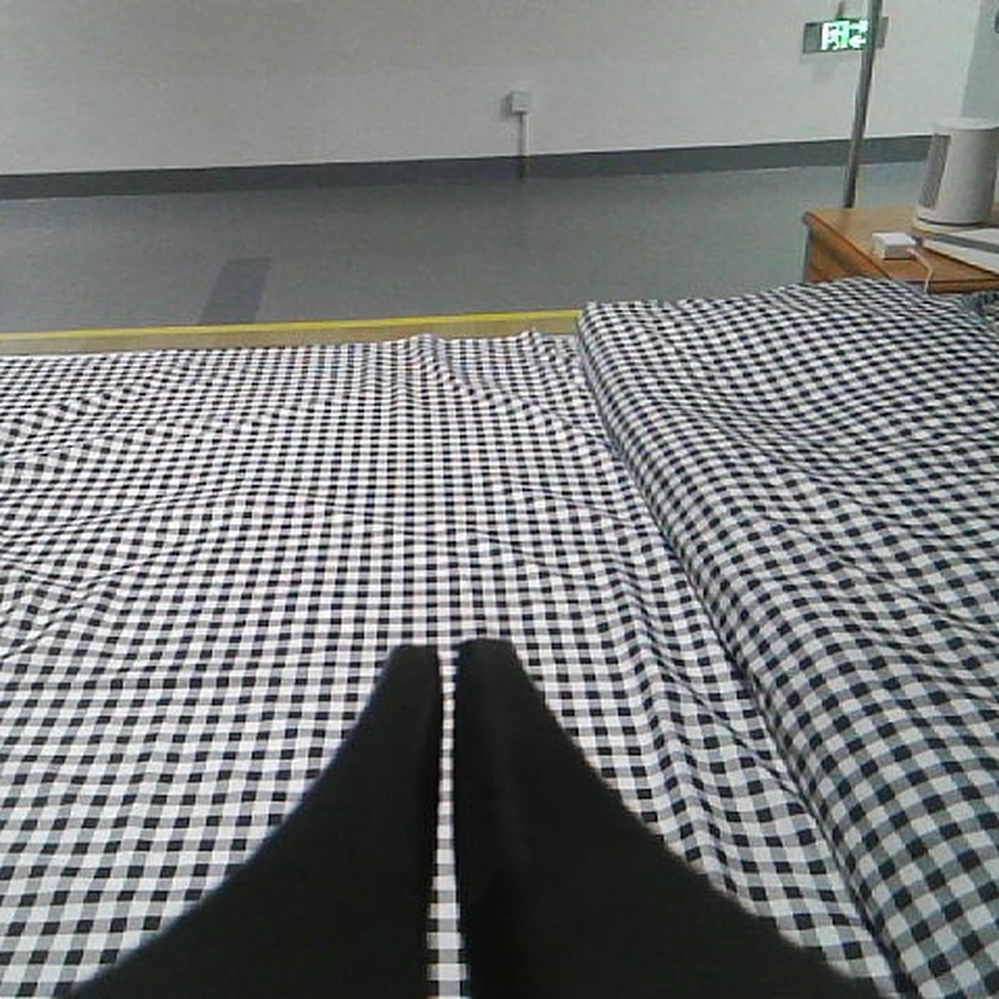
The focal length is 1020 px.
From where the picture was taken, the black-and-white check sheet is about 94 cm away.
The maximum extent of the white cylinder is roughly 17 cm.
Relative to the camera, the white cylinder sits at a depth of 179 cm.
